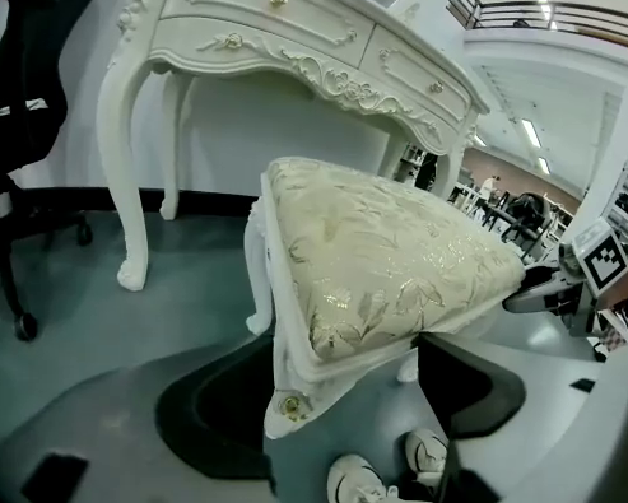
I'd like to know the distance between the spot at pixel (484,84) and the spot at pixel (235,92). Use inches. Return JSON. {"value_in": 165.3}
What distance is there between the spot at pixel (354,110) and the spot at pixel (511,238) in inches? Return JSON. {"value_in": 64.0}
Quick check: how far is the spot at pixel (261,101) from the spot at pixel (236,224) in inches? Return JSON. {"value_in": 19.9}
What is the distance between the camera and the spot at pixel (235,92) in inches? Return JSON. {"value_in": 22.0}
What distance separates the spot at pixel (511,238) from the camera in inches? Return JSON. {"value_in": 40.9}
